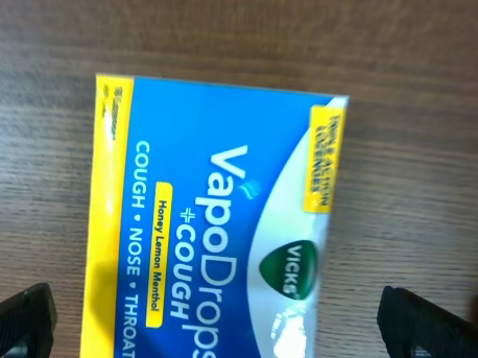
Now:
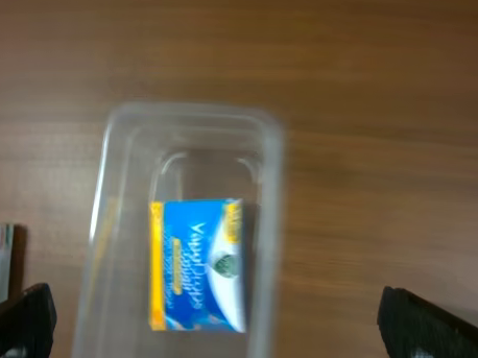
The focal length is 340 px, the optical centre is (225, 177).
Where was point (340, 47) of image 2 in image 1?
out of view
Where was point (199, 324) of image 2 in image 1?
out of view
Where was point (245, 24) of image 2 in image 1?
out of view
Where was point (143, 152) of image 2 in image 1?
out of view
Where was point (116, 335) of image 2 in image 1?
out of view
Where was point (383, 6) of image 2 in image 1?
out of view
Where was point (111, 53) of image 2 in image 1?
out of view
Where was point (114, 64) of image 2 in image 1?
out of view
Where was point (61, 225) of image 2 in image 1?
out of view
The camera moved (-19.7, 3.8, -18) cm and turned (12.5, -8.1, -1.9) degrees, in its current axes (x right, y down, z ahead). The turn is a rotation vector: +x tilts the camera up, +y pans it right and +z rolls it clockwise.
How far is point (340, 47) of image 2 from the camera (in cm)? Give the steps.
Match in image 1: out of view, so can't triangulate
Depth ≈ 34.7 cm
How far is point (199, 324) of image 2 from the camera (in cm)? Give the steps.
Match in image 1: out of view, so can't triangulate
Depth ≈ 29.0 cm
